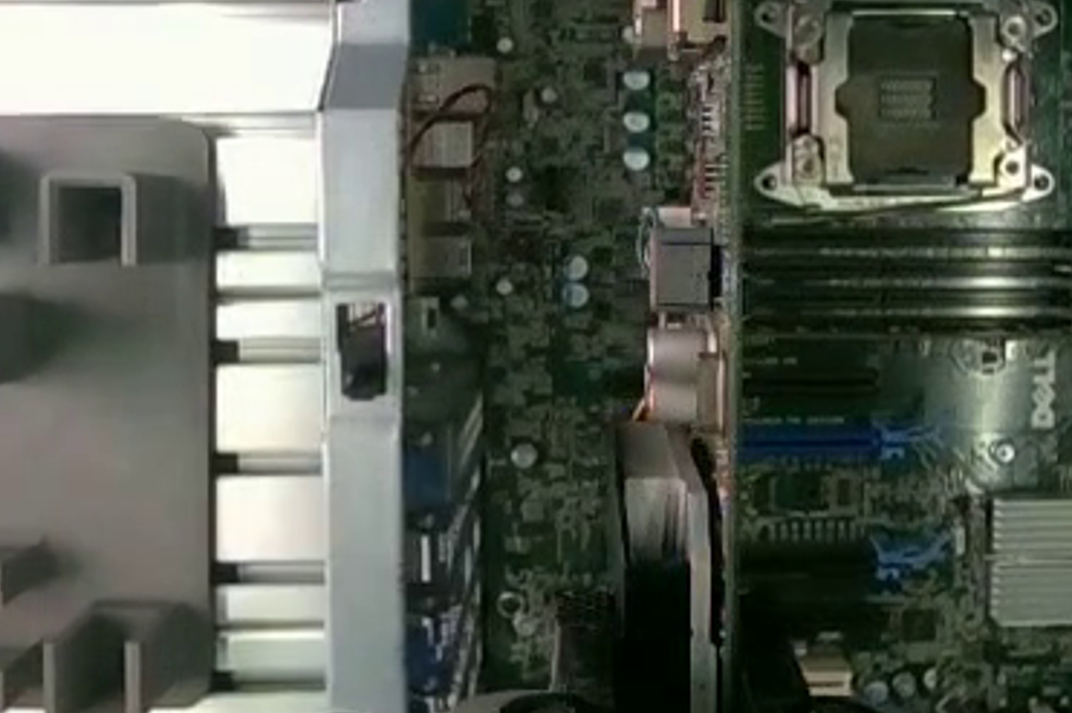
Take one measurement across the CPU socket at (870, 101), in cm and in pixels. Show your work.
Actual span: about 8.3 cm
Endpoints: (784, 101), (1027, 101)
Span in the image = 1027 - 784 = 243 px
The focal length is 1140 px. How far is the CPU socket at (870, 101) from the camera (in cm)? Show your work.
Distance from the camera = focal length * actual span / span in the image = 1140 * 8.3 / 243 = 38.9 cm
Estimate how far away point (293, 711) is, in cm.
41.2
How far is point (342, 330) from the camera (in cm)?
23.5
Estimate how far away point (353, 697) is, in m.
0.24
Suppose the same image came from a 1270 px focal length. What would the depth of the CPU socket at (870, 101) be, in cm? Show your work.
Distance from the camera = focal length * actual span / span in the image = 1270 * 8.3 / 243 = 43.4 cm
